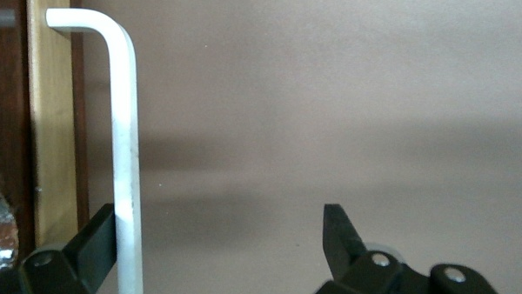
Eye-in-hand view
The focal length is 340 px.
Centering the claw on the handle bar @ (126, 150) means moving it 37 millimetres left and 46 millimetres up.
